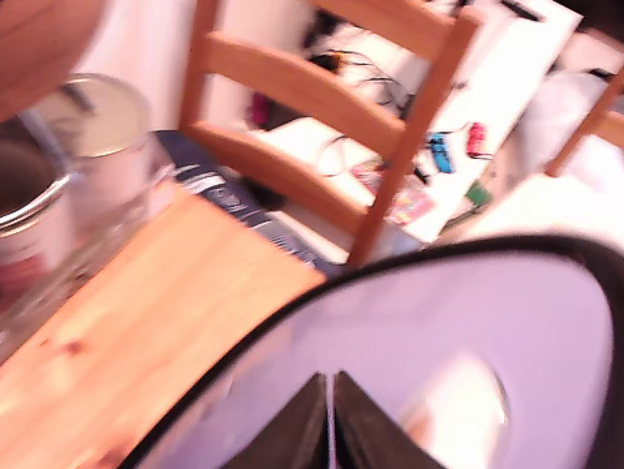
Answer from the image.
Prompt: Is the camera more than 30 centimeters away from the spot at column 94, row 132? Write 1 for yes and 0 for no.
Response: 1

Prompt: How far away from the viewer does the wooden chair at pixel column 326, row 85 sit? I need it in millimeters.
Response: 752 millimeters

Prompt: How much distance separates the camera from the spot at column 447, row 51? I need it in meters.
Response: 0.644 meters

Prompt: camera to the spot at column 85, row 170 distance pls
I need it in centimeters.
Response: 46.7 centimeters

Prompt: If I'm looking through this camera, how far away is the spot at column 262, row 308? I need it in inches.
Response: 21.9 inches

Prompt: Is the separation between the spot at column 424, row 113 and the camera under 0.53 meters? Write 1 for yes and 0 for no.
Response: 0

